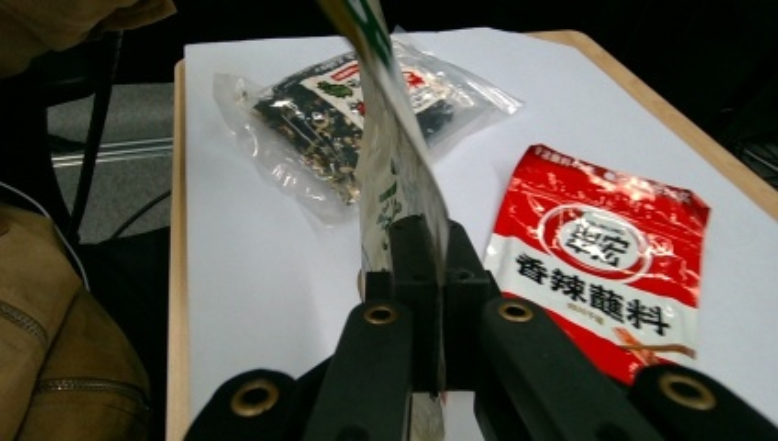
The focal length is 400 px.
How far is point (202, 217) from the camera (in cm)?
31.0
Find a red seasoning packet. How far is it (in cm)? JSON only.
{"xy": [595, 248], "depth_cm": 31.8}
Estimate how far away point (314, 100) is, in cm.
37.1
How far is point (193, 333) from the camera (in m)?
0.253
